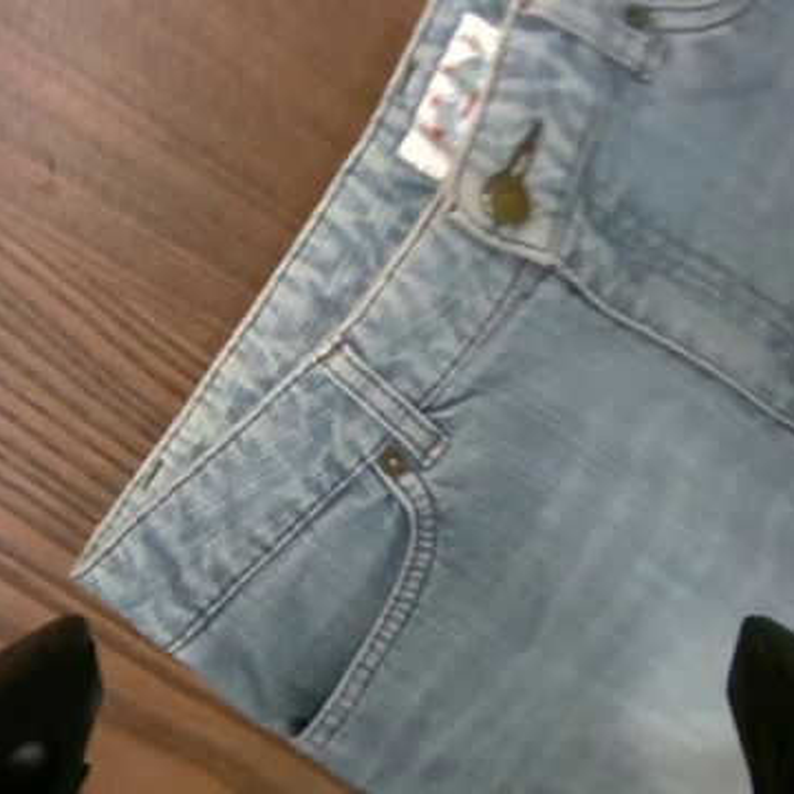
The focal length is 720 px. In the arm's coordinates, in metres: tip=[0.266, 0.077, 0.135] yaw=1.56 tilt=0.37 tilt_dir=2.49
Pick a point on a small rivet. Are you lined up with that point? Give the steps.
Small rivet: pixel (391, 459)
Where the gripper would land: (317, 428)
Offset right in the image ~ 0.025 m
Offset up in the image ~ -0.012 m
Image right, in the arm's axes = (cos(yaw), sin(yaw)) = (cos(1.56), sin(1.56)) = (0.011, 1.000)
Image up, in the arm's axes = (-sin(yaw), cos(yaw)) = (-1.000, 0.011)
Move = offset right * image right + offset up * image up = 0.025 * (0.011, 1.000) + (-0.012) * (-1.000, 0.011) = (0.012, 0.025) m
Target = tip + move = (0.266, 0.077) + (0.012, 0.025) = (0.278, 0.102) m
Length of the move = sqrt(0.012**2 + 0.025**2) = 0.028 m
Lined up (within 0.02 m)? 0.028 >= 0.02, so no
